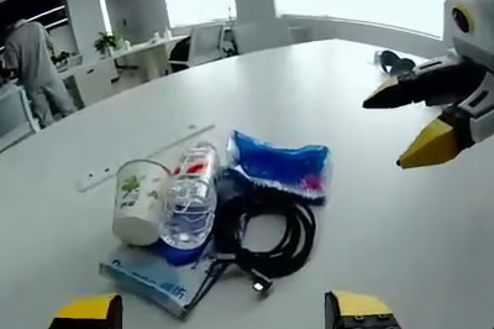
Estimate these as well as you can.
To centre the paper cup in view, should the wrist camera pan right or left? left
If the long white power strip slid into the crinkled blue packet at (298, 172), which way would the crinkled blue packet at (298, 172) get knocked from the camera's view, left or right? right
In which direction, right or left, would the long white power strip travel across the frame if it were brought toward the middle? right
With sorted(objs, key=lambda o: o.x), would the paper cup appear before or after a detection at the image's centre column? before
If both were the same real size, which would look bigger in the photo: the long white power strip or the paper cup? the paper cup
